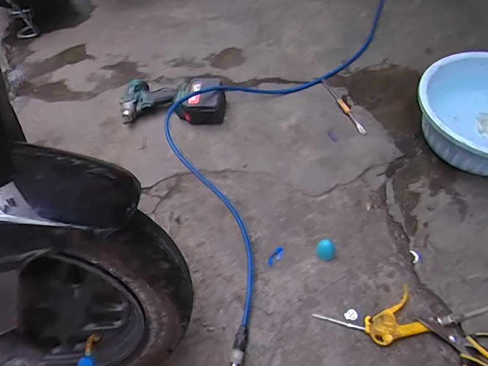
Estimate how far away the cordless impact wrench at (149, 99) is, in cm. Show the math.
Opposite edges: (120, 100), (226, 100)
Physical span across the view ≈ 30.1 cm
Span in the image = 226 − 120 = 106 px
Focal length ≈ 360 px
Distance = focal length × physical span ÷ span in the image = 360 × 30.1 ÷ 106 = 102.2 cm
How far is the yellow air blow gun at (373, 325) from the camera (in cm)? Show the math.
Opposite edges: (312, 316), (408, 287)
Physical span across the view ≈ 18.8 cm
Span in the image = √((408 − 312)² + (316 − 287)²) = 100 px
Distance = focal length × physical span ÷ span in the image = 360 × 18.8 ÷ 100 = 67.7 cm
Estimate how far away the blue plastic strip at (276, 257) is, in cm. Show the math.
Opposite edges: (283, 247), (268, 265)
Physical span across the view ≈ 5.0 cm
Span in the image = √((283 − 268)² + (265 − 247)²) = 23 px
Distance = focal length × physical span ÷ span in the image = 360 × 5.0 ÷ 23 = 78.3 cm
